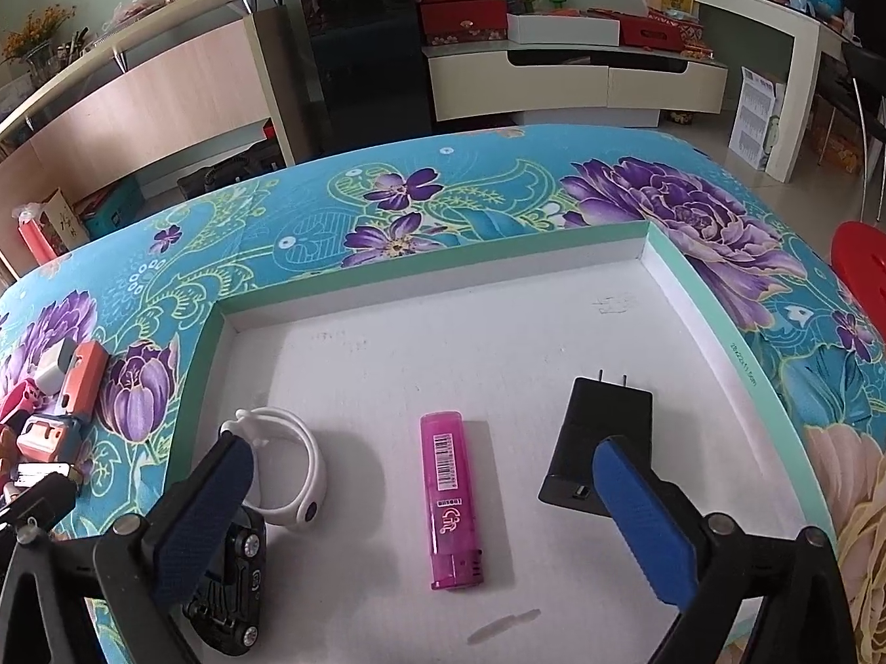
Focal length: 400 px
The side of the image the pink lighter must move toward to reach the black toy car is the left.
For the white-strapped watch to get to the pink lighter, it must be dragged across the image to the right.
the depth move for the white-strapped watch to reach the black toy car, relative to the camera, is closer
The vertical direction in the picture that takes the black toy car to the white-strapped watch is up.
